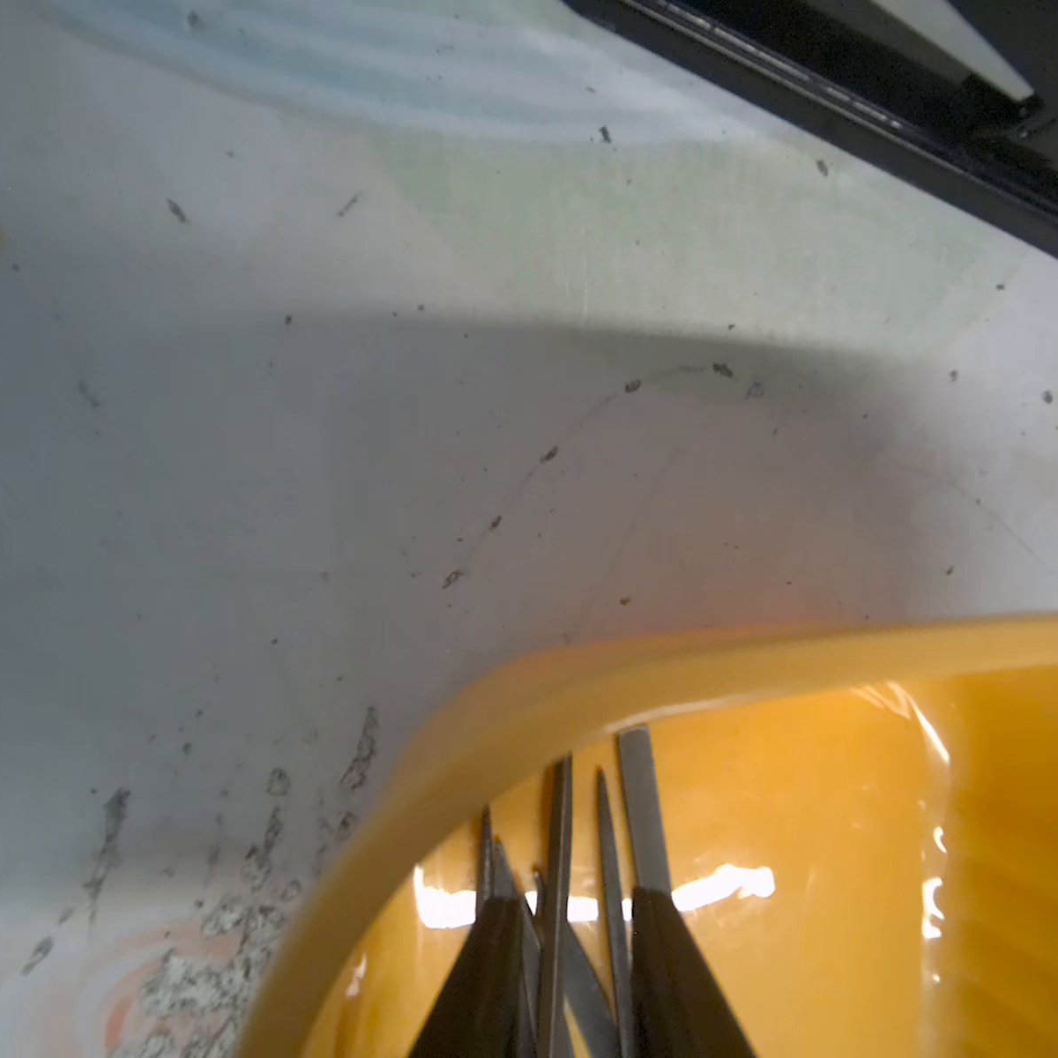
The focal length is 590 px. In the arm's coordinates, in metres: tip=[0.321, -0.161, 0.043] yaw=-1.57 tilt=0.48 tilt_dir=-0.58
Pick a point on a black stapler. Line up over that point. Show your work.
Black stapler: at (1031, 110)
Where the gripper would land: (538, 816)
Error right in the picture ≈ 0.096 m
Error up in the picture ≈ 0.134 m
Picture right, in the arm's axes = (cos(yaw), sin(yaw)) = (cos(-1.57), sin(-1.57)) = (0.001, -1.000)
Picture up, in the arm's axes = (-sin(yaw), cos(yaw)) = (1.000, 0.001)
Move = error right × picture right + error up × picture up = 0.096 × (0.001, -1.000) + 0.134 × (1.000, 0.001) = (0.134, -0.096) m
New position = tip + move = (0.321, -0.161) + (0.134, -0.096) = (0.455, -0.257) m
Distance to move = √(0.134² + (-0.096)²) = 0.165 m
Lined up before the move (within 0.02 m)? 0.165 ≥ 0.02, so no
